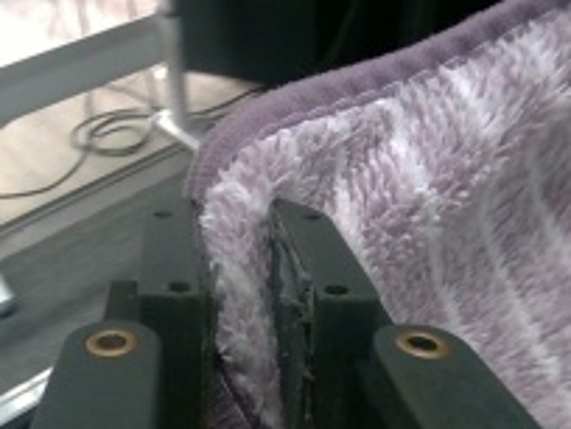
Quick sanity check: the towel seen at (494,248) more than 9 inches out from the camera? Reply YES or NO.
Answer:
NO.
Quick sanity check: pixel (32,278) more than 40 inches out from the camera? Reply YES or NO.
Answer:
YES.
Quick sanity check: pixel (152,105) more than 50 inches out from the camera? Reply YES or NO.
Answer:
YES.
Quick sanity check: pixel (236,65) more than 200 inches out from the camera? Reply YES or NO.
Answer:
NO.
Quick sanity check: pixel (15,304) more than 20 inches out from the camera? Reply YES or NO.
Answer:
YES.
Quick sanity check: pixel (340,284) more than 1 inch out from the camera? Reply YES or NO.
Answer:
YES.
